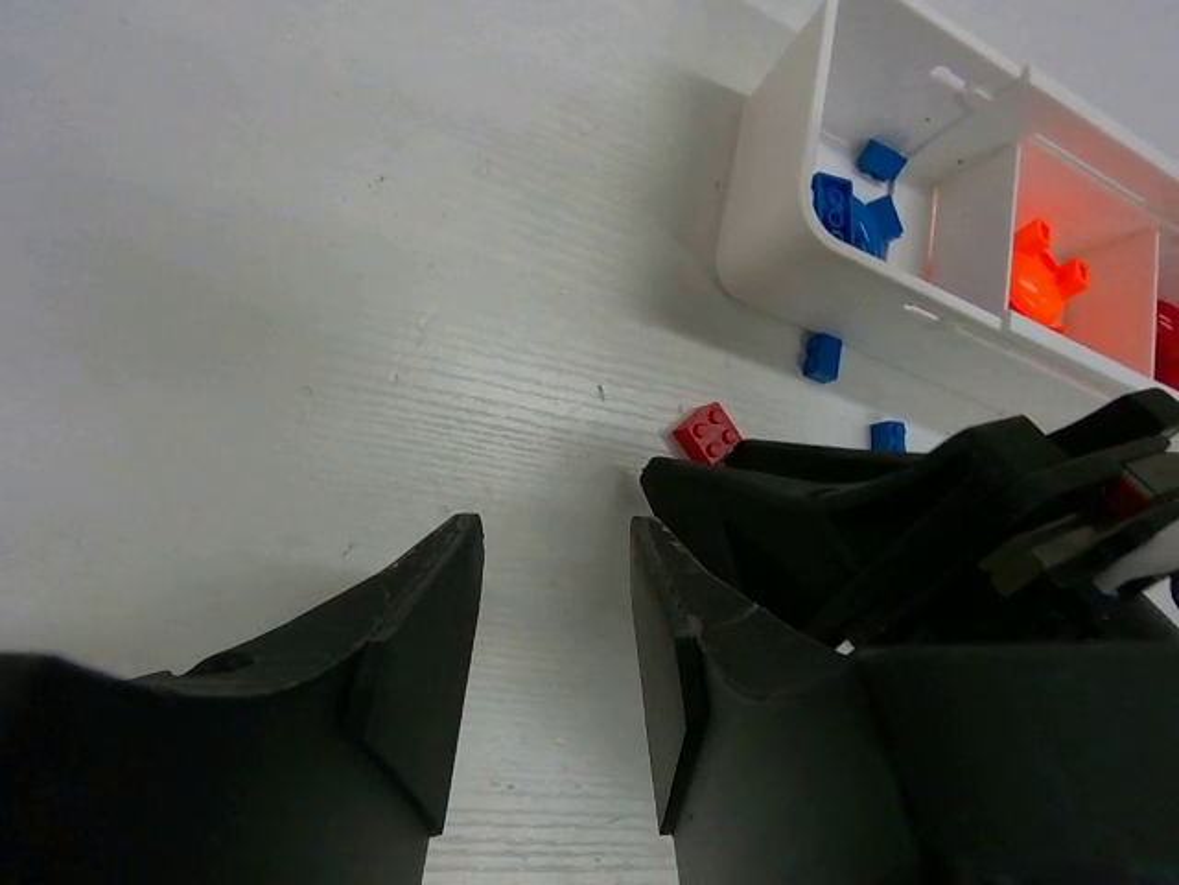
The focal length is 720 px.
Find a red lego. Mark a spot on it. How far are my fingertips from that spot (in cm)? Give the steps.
Where the fingertips would meet: at (565, 531), depth ≈ 14.9 cm
Red lego: at (706, 434), depth ≈ 23.8 cm
Forward = object depth - fingertip depth = 23.8 - 14.9 = 8.9 cm
Right of the fingertips ≈ 4.3 cm
Down from the fingertips ≈ -2.2 cm
Total distance = √(forward² + right² + down²) = √(8.9² + 4.3² + (-2.2)²) = 10.1 cm
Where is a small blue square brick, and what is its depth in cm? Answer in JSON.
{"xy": [890, 432], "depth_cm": 27.0}
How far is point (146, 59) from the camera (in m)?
0.192
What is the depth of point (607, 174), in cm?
24.4
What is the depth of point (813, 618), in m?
0.155
